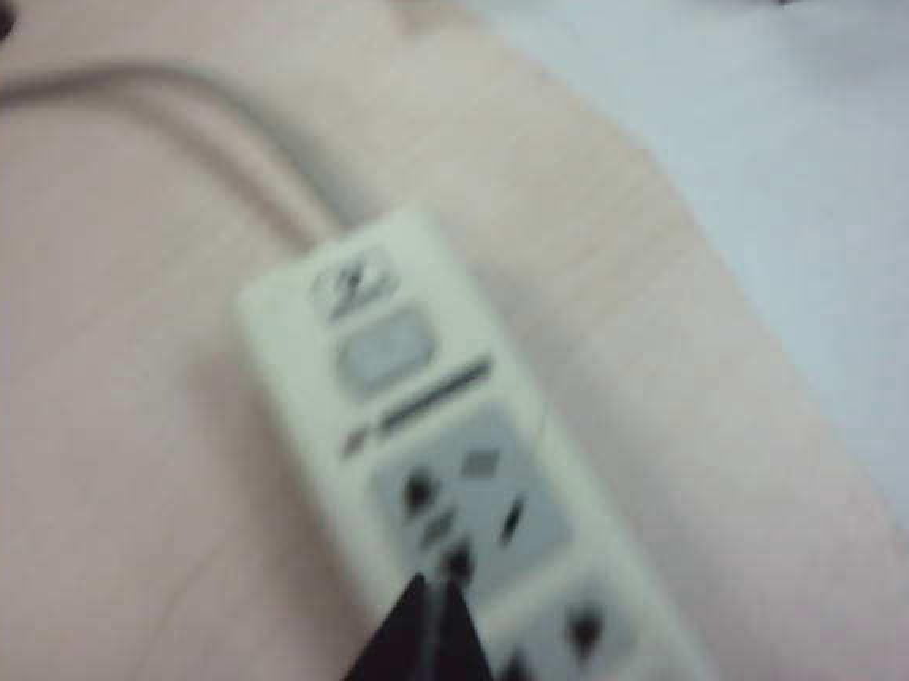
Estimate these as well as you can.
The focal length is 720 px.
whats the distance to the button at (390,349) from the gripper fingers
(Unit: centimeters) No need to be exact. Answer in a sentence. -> The Euclidean distance from the gripper fingertips to the button at (390,349) is 8 cm.
